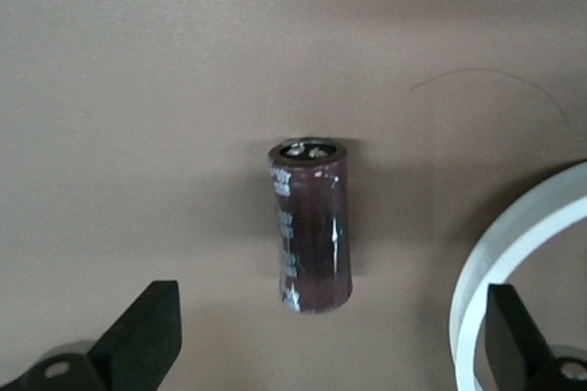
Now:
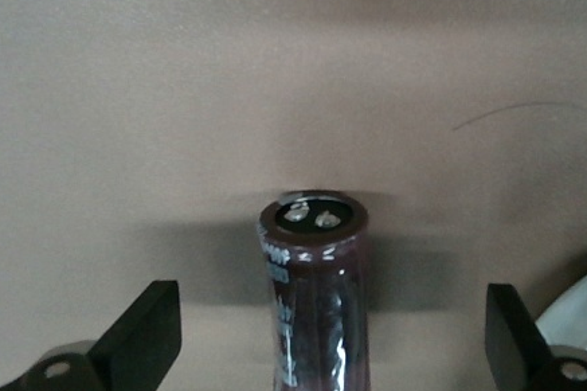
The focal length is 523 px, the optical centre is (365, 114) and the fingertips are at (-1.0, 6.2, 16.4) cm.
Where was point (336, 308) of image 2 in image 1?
[324, 215]
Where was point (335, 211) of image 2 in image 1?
[323, 148]
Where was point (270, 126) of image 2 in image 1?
[275, 90]
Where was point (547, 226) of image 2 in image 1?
[483, 163]
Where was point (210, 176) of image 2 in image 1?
[231, 128]
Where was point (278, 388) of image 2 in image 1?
[283, 283]
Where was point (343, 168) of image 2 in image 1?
[329, 121]
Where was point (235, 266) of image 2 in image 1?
[250, 200]
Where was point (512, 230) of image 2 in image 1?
[457, 166]
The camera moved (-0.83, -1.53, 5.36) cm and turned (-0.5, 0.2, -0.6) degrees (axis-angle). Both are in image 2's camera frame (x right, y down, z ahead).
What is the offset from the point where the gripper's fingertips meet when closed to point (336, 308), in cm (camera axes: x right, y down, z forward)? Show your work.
In image 1: (324, 215)
Lens distortion: small
Corrected for the turn = (324, 215) rotated by (0.5, -0.2, 0.6) degrees = (321, 210)
Parallax in y = 210 - 308 = -98 px
Pixels from centre = 210 - 114 = 96 px
Depth = (focal length × move down - pixels from centre × move ahead) / parallax = (523 × (-1.53) - 96 × 5.36) / (-98) = (-800.19 - 514.56) / (-98) = -1314.75 / (-98) = 13.4 cm
Right of the camera = (x - centre x) × depth / focal length = (336 - 365) × 13.4 / 523 = -0.7 cm
Down from the camera = (y - centre y) × depth / focal length = (308 - 114) × 13.4 / 523 = 5.0 cm
Offset = (right, down, depth) - fingertips = (-0.7, 5.0, 13.4) - (-1.0, 6.2, 16.4) = (0.3, -1.2, -3.0) cm
Between the fingers? maybe
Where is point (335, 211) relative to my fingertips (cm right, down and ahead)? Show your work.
In image 1: (323, 148)
Lens distortion: small
Corrected for the turn = (323, 148) rotated by (0.5, -0.2, 0.6) degrees = (321, 143)
Parallax in y = 143 - 211 = -68 px
Pixels from centre = 143 - 114 = 29 px
Depth = (focal length × move down - pixels from centre × move ahead) / parallax = (523 × (-1.53) - 29 × 5.36) / (-68) = (-800.19 - 155.44) / (-68) = -955.63 / (-68) = 14.1 cm
Right of the camera = (x - centre x) × depth / focal length = (335 - 365) × 14.1 / 523 = -0.8 cm
Down from the camera = (y - centre y) × depth / focal length = (211 - 114) × 14.1 / 523 = 2.6 cm
Offset = (right, down, depth) - fingertips = (-0.8, 2.6, 14.1) - (-1.0, 6.2, 16.4) = (0.2, -3.6, -2.3) cm
Between the fingers? no
